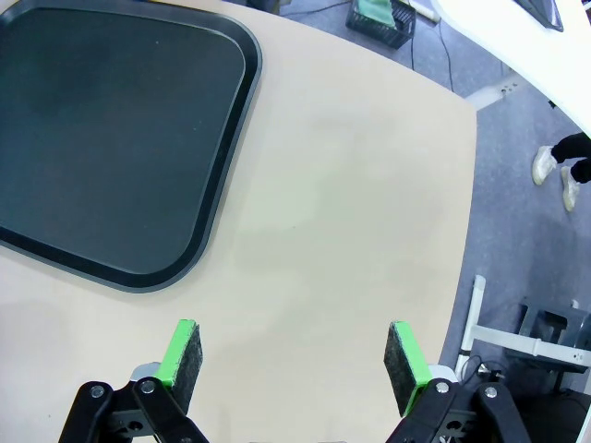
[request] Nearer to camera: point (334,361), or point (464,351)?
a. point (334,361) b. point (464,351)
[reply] a
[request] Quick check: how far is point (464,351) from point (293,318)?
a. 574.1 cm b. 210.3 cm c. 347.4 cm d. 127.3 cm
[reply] d
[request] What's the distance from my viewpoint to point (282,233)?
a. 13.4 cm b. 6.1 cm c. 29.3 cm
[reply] c
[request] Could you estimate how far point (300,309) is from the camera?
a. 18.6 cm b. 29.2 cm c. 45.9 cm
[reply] b
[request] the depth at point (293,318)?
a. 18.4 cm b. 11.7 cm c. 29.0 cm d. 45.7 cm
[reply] c
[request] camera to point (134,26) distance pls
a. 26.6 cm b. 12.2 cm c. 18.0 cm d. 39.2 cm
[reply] a
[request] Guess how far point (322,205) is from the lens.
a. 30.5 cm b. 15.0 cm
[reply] a
